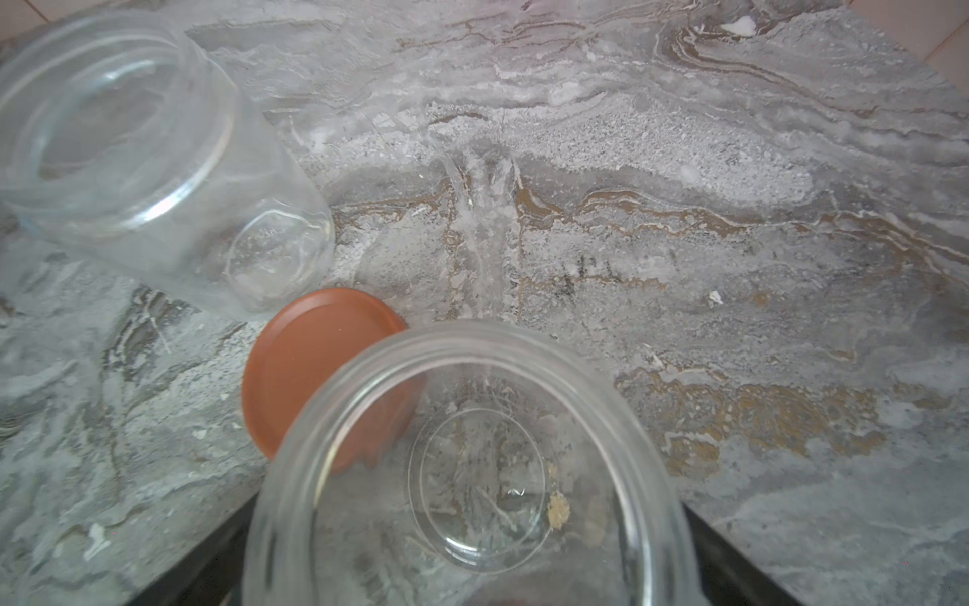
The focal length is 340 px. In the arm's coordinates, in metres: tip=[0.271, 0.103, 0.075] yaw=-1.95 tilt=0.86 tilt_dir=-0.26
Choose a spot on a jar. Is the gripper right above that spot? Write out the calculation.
Jar: pixel (516, 503)
Going straight down, the gripper lands at: (486, 475)
Gap right in the picture ≈ 0.013 m
Gap up in the picture ≈ -0.011 m
Picture right, in the arm's axes = (cos(yaw), sin(yaw)) = (cos(-1.95), sin(-1.95)) = (-0.370, -0.929)
Picture up, in the arm's axes = (-sin(yaw), cos(yaw)) = (0.929, -0.370)
Move = gap right × picture right + gap up × picture up = 0.013 × (-0.370, -0.929) + (-0.011) × (0.929, -0.370) = (-0.015, -0.008) m
Target = tip + move = (0.271, 0.103) + (-0.015, -0.008) = (0.256, 0.095) m
Length of the move = √((-0.015)² + (-0.008)²) = 0.017 m
Lined up (within 0.02 m)? 0.017 < 0.02, so yes
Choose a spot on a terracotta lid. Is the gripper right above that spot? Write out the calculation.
Terracotta lid: pixel (338, 320)
Going straight down, the gripper lands at: (486, 475)
Gap right in the picture ≈ -0.073 m
Gap up in the picture ≈ 0.066 m
Picture right, in the arm's axes = (cos(yaw), sin(yaw)) = (cos(-1.95), sin(-1.95)) = (-0.370, -0.929)
Picture up, in the arm's axes = (-sin(yaw), cos(yaw)) = (0.929, -0.370)
Move = gap right × picture right + gap up × picture up = -0.073 × (-0.370, -0.929) + 0.066 × (0.929, -0.370) = (0.088, 0.043) m
Target = tip + move = (0.271, 0.103) + (0.088, 0.043) = (0.359, 0.146) m
Length of the move = √(0.088² + 0.043²) = 0.098 m
Lined up (within 0.02 m)? 0.098 ≥ 0.02, so no
